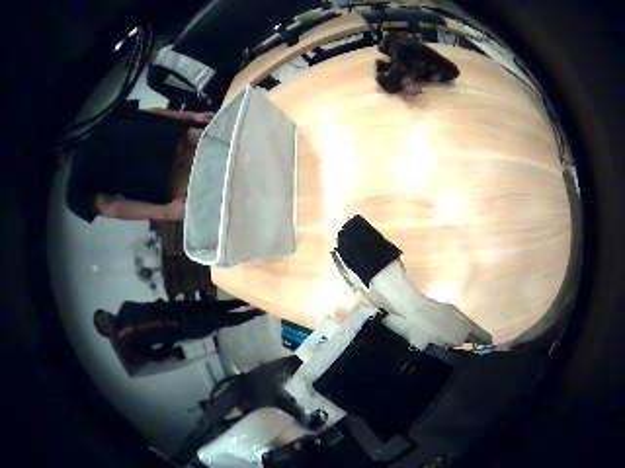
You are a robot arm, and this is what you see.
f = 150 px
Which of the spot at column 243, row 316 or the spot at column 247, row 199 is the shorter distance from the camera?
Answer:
The spot at column 247, row 199
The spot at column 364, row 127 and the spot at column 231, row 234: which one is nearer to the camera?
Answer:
The spot at column 231, row 234
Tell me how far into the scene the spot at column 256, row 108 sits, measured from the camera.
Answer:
21.2 cm
